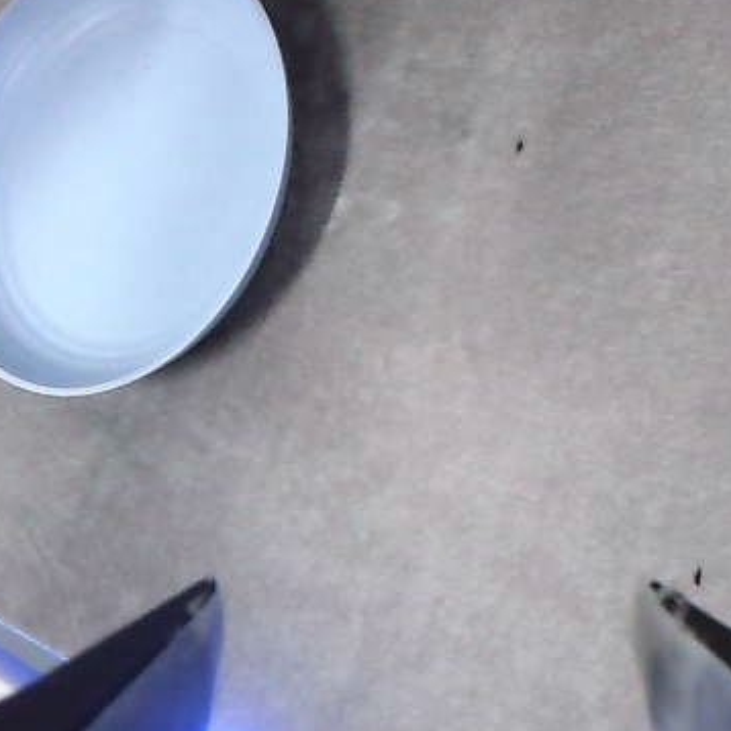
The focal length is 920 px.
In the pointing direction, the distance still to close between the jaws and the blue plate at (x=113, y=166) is 13 in.
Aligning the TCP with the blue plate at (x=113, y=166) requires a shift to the left.
